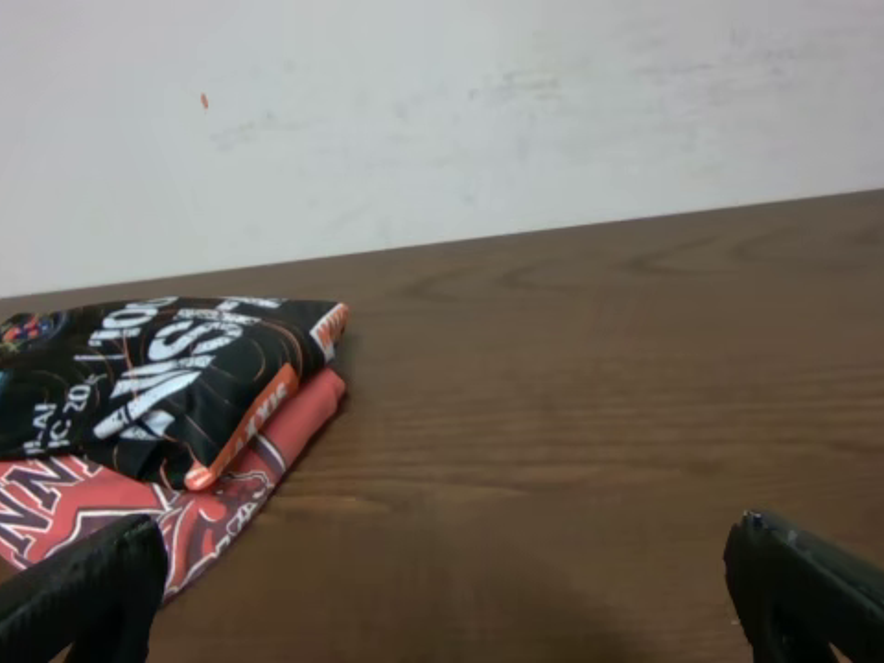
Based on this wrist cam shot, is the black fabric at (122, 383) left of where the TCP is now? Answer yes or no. yes
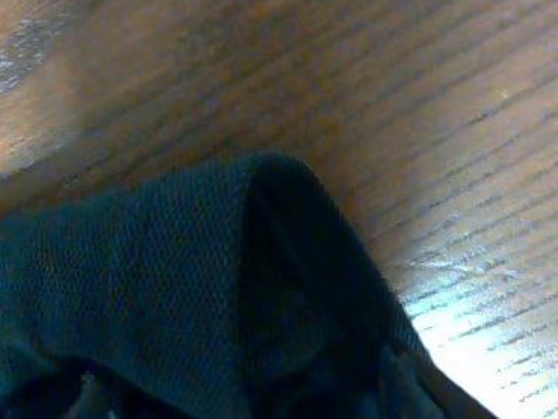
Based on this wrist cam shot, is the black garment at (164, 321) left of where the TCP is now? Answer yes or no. yes
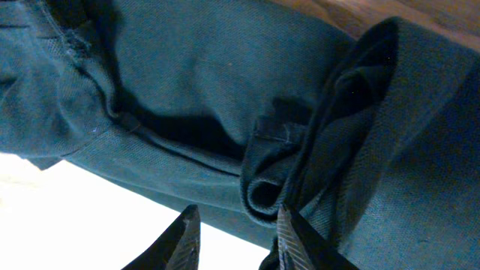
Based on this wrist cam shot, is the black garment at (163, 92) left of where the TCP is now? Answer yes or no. yes
